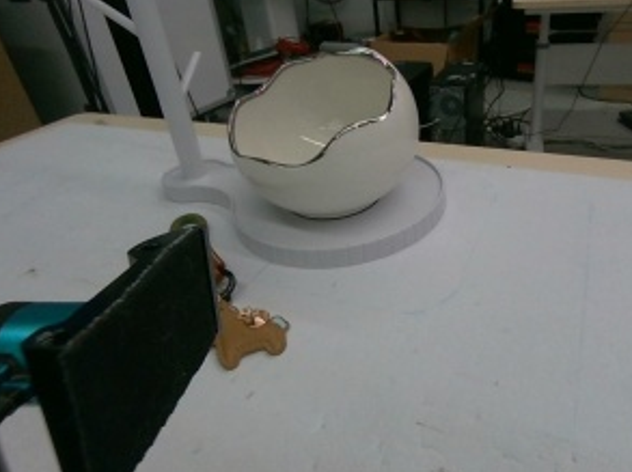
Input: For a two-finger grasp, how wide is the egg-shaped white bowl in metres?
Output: 0.121
